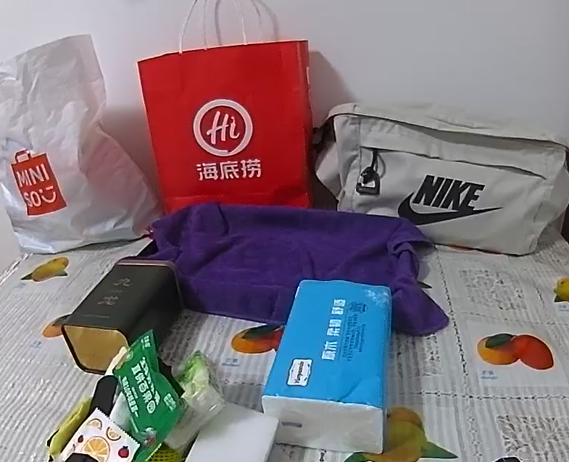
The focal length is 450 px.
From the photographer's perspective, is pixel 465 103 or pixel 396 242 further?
pixel 465 103

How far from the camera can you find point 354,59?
2.243 ft

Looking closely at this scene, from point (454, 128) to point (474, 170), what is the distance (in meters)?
0.063

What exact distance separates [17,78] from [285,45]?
0.366 metres

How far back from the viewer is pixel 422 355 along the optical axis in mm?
400

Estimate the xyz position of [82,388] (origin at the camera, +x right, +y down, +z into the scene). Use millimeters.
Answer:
(-201, 146, 387)

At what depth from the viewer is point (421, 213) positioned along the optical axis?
1.911 feet

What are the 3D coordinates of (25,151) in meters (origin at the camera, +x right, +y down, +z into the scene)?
(-0.368, -0.133, 0.562)

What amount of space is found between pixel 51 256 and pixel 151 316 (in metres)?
0.347

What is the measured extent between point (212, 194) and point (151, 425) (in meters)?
0.438

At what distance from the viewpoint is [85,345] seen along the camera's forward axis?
39.1cm

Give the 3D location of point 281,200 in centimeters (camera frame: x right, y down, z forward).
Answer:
(-0.4, -4.6, 66.5)

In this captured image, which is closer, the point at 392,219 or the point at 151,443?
the point at 151,443

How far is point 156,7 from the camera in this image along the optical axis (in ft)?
2.184

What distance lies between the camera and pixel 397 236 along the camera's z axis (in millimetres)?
563

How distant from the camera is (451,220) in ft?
1.886

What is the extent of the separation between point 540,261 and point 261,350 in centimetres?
41.8

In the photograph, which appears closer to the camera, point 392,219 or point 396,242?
point 396,242

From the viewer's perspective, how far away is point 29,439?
323 mm

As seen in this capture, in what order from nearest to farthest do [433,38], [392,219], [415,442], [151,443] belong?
[151,443], [415,442], [392,219], [433,38]

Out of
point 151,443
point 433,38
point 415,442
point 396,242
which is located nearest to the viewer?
point 151,443

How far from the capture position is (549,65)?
64.0 cm

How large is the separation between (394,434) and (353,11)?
0.615 m
